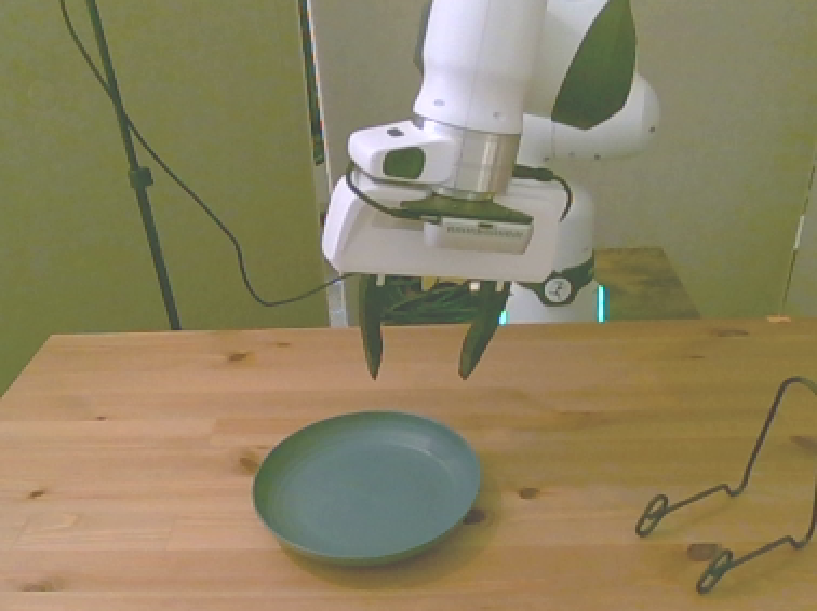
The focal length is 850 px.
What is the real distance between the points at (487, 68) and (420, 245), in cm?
14.4
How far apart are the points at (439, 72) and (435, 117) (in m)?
0.032
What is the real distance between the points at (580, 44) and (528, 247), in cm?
16.3
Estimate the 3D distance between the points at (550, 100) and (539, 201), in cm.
8.4
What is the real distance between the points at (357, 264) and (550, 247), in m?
0.168
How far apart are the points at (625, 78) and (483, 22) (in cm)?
15.4
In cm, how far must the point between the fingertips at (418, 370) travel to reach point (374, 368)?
4.7
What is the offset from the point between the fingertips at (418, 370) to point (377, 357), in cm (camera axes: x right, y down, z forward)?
-3.5, -1.0, -3.3
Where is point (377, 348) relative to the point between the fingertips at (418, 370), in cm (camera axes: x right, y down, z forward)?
-3.4, -1.8, -3.7
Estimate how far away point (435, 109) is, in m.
0.628
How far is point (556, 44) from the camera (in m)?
0.672
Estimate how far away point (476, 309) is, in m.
0.738
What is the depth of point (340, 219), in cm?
64.4
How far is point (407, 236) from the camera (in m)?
0.673
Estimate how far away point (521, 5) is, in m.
0.592
